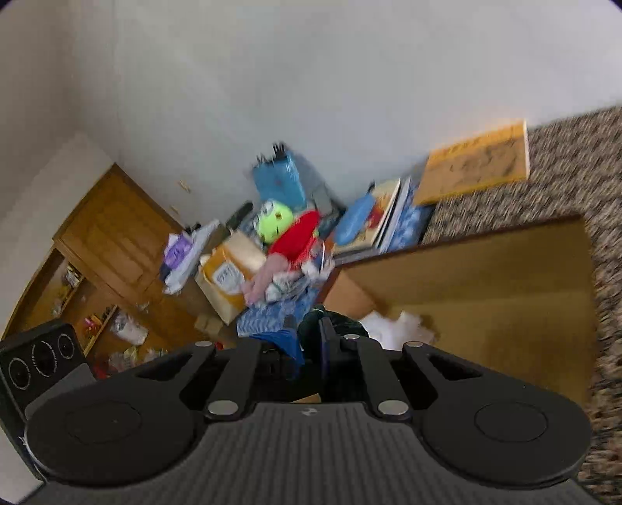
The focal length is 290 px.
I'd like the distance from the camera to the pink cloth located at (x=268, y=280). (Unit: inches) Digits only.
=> 30.4
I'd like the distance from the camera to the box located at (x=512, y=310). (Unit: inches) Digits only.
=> 10.5
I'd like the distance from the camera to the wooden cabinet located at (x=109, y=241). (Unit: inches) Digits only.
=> 79.6
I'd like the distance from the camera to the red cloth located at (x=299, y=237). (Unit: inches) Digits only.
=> 32.2
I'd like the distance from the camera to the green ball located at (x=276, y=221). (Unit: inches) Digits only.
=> 34.0
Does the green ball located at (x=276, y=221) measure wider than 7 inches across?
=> Nope.
